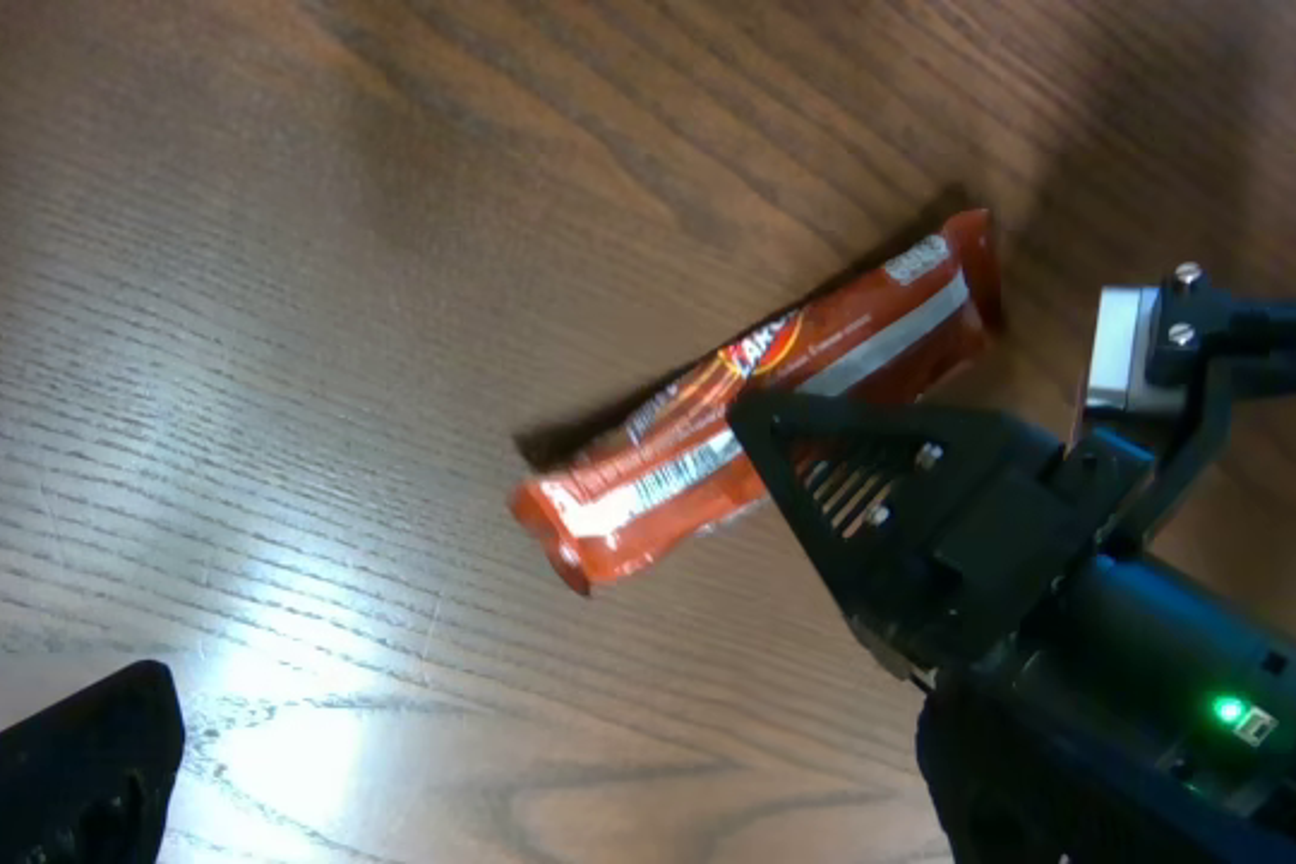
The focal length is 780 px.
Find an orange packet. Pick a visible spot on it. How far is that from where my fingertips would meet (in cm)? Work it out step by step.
Where the fingertips would meet: at (538, 709), depth ≈ 9.5 cm
Orange packet: at (867, 344), depth ≈ 24.8 cm
Forward = object depth − fingertip depth = 24.8 − 9.5 = 15.3 cm
Right of the fingertips ≈ 10.3 cm
Down from the fingertips ≈ -6.2 cm
Straight-line distance = √(forward² + right² + down²) = √(15.3² + 10.3² + (-6.2)²) = 19.5 cm
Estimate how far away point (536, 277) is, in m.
0.238
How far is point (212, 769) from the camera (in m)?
0.267
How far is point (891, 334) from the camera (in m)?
0.248
